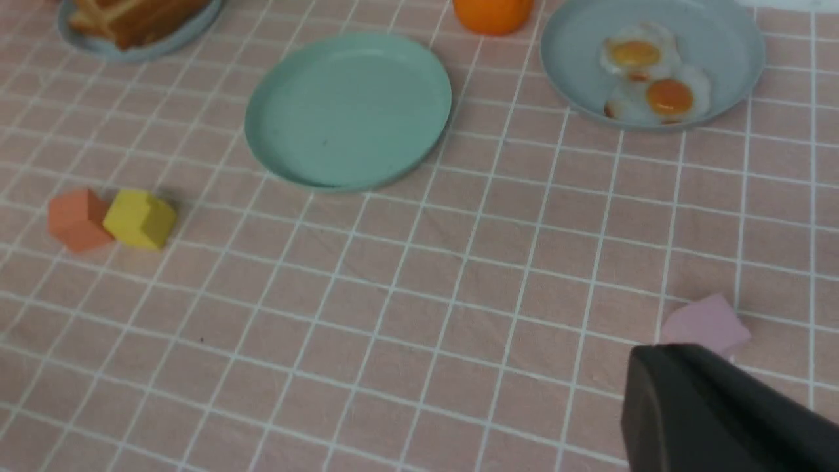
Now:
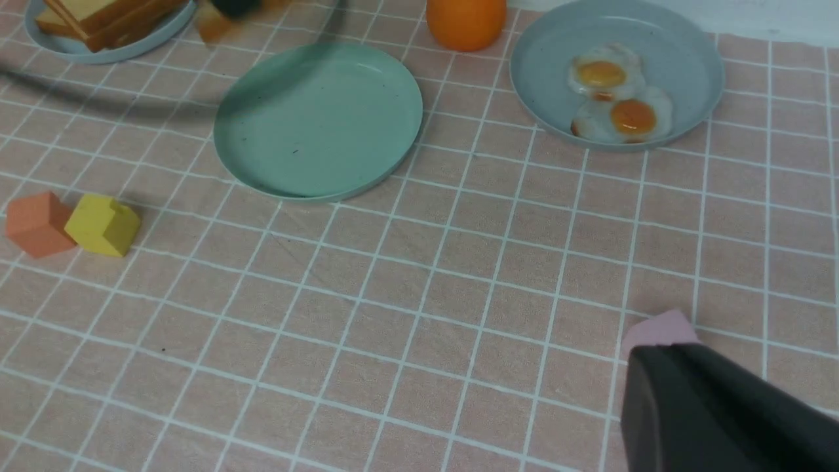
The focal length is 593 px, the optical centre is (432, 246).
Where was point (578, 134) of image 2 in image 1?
[612, 115]
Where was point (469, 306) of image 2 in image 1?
[503, 294]
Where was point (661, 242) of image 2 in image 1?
[700, 224]
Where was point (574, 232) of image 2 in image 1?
[610, 216]
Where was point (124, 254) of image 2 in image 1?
[161, 247]
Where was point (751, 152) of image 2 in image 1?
[795, 129]
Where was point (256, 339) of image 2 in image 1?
[292, 328]
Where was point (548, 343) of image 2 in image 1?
[585, 330]
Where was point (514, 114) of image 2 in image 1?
[546, 97]
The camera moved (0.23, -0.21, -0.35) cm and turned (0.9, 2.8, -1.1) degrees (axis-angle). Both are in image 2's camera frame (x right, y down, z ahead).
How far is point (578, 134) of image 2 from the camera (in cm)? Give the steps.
Same point in image 1: (612, 115)
Lens distortion: small
With the camera's turn undone = (612, 115) rotated by (-0.9, -2.8, 1.1) degrees = (583, 130)
Disparity in x = 583 − 578 = 5 px, too small to triangulate
Depth ≈ 51.8 cm
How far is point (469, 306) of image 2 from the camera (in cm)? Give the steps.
Same point in image 1: (503, 294)
Lens distortion: small
With the camera's turn undone = (503, 294) rotated by (-0.9, -2.8, 1.1) degrees = (473, 304)
Disparity in x = 473 − 469 = 4 px, too small to triangulate
Depth ≈ 44.6 cm
